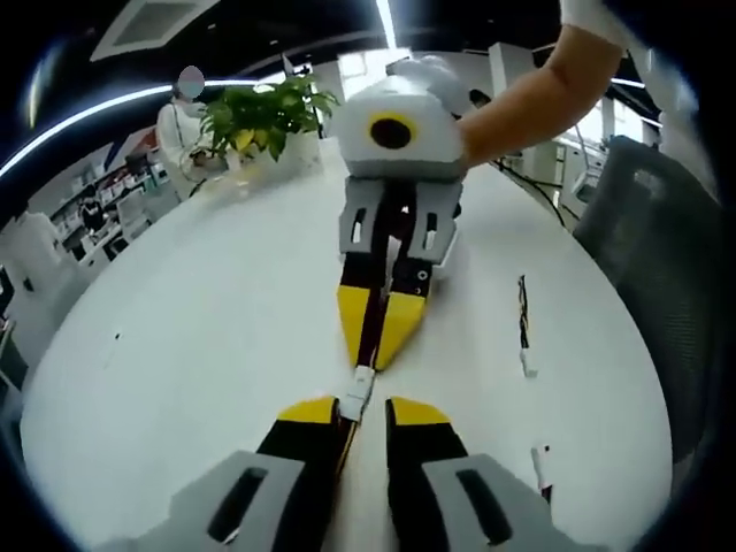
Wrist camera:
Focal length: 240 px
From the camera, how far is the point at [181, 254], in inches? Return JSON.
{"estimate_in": 13.2}
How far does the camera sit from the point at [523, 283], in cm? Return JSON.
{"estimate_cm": 17.5}
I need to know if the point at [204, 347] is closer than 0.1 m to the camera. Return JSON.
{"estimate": false}
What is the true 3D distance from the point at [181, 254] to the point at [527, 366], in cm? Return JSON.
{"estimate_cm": 49.1}
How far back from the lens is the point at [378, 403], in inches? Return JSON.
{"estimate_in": 4.9}
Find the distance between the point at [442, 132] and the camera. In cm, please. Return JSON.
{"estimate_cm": 11.1}
